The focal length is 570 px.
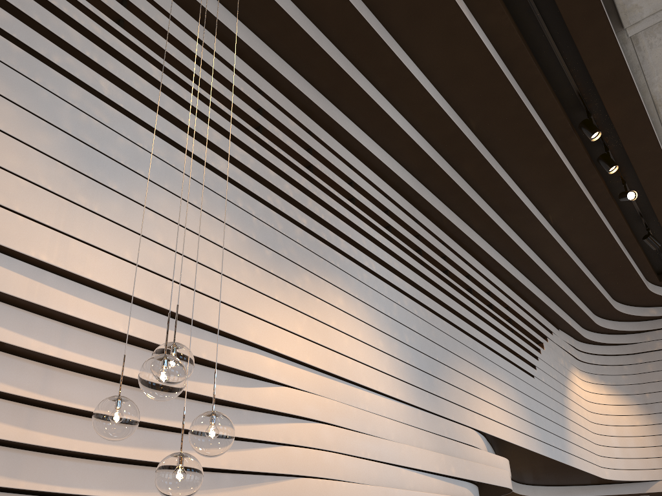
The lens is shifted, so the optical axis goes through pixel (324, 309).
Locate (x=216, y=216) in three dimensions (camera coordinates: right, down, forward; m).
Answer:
(-0.66, -0.57, 3.48)

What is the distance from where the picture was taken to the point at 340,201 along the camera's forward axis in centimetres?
488

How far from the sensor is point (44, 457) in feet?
8.74

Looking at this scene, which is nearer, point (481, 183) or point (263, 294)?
point (263, 294)

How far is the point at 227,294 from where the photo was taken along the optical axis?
132 inches

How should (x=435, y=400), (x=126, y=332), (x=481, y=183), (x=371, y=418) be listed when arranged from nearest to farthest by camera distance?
(x=126, y=332)
(x=371, y=418)
(x=435, y=400)
(x=481, y=183)

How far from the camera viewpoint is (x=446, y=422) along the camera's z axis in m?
5.19

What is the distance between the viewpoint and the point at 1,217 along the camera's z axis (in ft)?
7.90

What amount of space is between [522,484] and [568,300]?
3053 millimetres

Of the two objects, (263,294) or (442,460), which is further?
(442,460)

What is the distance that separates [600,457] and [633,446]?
843 millimetres

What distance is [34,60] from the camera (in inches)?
109

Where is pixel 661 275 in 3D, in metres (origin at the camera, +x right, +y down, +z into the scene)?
(5.67, -0.58, 9.61)

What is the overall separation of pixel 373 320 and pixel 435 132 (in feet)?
7.38

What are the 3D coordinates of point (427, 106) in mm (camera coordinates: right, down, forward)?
(972, -1917, 5367)

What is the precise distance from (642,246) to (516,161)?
3.69m

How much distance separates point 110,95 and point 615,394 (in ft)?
31.3

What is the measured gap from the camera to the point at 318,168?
4759mm

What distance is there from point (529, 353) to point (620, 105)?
133 inches

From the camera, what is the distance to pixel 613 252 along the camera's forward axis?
8.29m

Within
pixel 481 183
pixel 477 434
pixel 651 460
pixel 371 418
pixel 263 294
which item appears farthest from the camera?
pixel 651 460

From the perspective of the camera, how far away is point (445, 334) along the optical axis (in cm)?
568

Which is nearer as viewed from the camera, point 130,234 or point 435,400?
point 130,234
